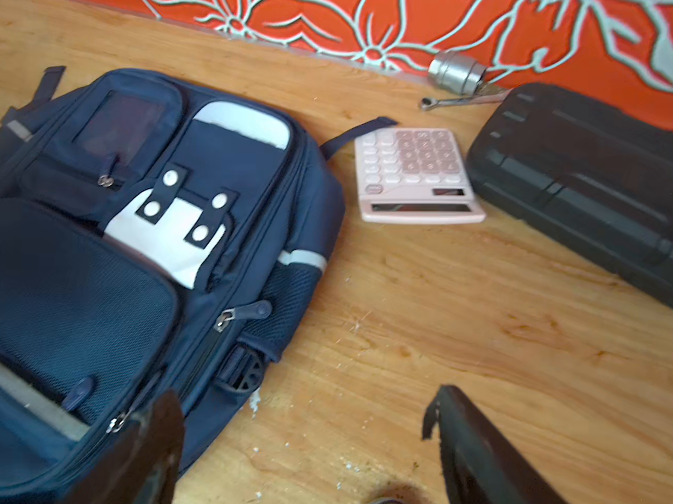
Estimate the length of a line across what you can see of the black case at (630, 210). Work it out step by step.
Physical span: about 14.0 cm
Edges: (601, 266), (672, 132)
Span in the image = sqrt((672 - 601)^2 + (266 - 132)^2) = 152 px
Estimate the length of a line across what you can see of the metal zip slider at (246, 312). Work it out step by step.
Physical span: about 4.7 cm
Edges: (215, 323), (271, 305)
Span in the image = sqrt((271 - 215)^2 + (323 - 305)^2) = 59 px
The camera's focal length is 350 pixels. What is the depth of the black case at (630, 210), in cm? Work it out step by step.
Depth = focal length * physical span / span in the image = 350 * 14.0 / 152 = 32.2 cm
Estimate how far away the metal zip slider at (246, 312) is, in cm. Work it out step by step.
Depth = focal length * physical span / span in the image = 350 * 4.7 / 59 = 27.9 cm
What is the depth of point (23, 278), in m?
0.294
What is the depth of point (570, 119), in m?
0.352
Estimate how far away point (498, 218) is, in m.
0.378
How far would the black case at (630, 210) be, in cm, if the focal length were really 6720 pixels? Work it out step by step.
Depth = focal length * physical span / span in the image = 6720 * 14.0 / 152 = 618.9 cm
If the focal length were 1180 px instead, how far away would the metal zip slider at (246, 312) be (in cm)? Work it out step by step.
Depth = focal length * physical span / span in the image = 1180 * 4.7 / 59 = 94.0 cm
